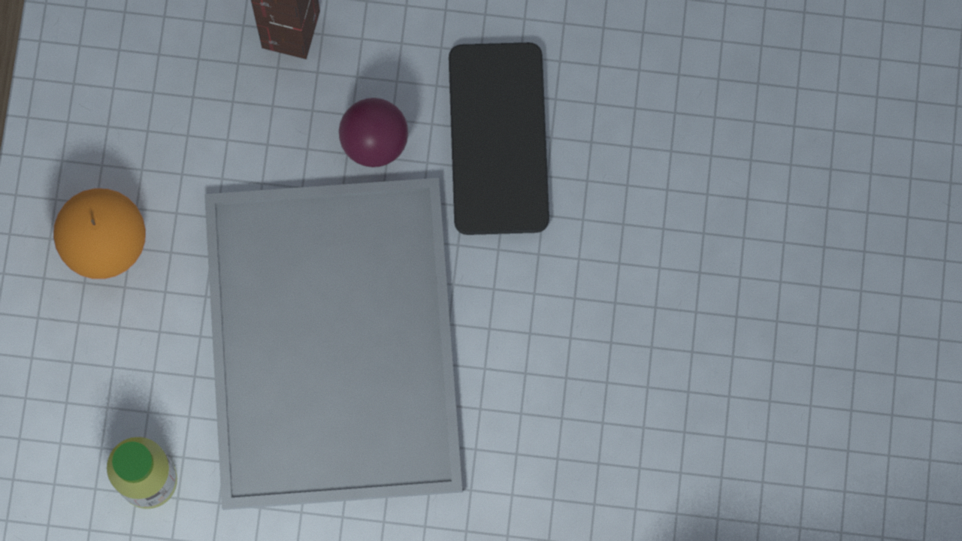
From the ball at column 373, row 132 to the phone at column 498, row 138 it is 0.11 m.
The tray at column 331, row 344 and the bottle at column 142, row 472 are 0.21 m apart.
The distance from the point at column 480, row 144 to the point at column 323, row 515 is 0.33 m.
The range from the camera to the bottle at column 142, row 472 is 1.90 m.
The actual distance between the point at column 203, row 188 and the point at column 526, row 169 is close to 0.27 m.
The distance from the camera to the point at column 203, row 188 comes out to 2.06 m.
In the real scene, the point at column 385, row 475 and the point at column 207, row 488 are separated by 0.14 m, point to point.
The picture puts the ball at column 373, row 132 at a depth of 2.01 m.
